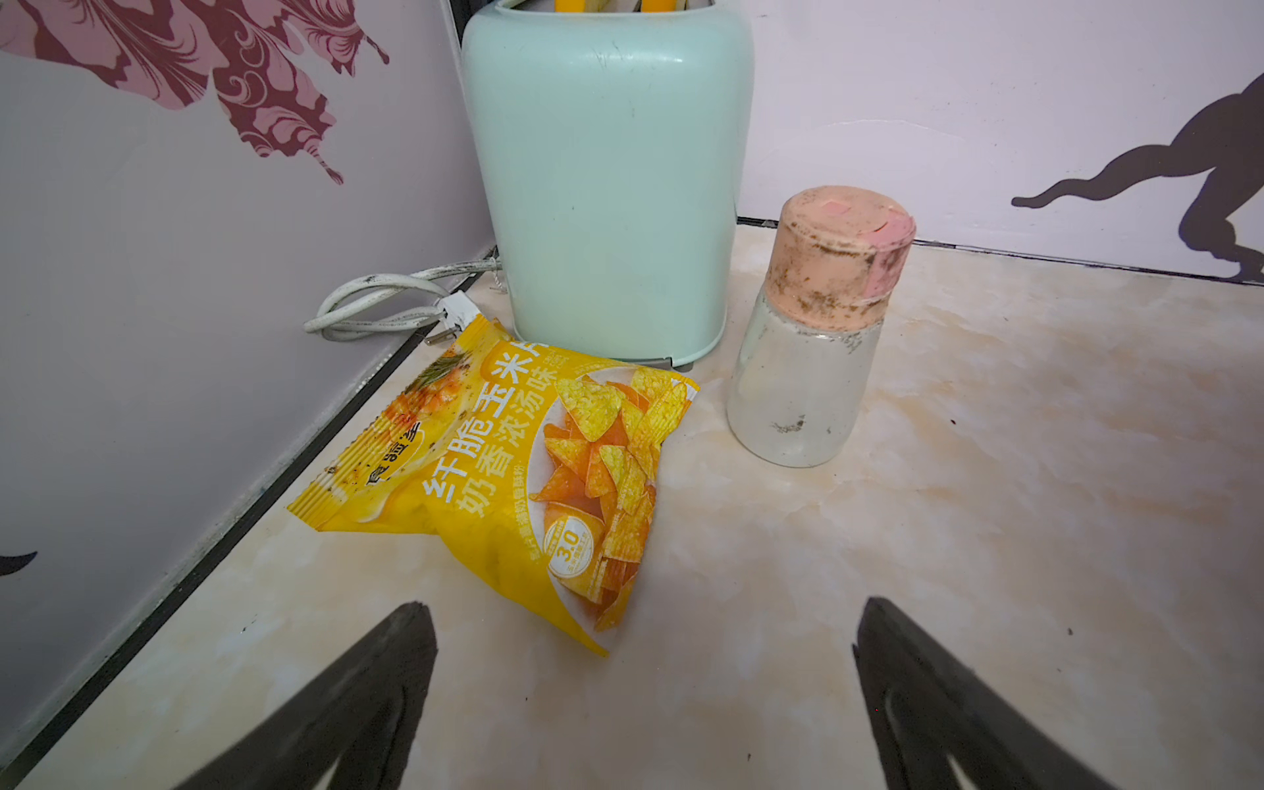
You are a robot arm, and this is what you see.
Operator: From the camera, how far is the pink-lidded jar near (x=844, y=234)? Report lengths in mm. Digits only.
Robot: 153
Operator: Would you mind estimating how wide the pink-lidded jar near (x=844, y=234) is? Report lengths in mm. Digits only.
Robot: 50
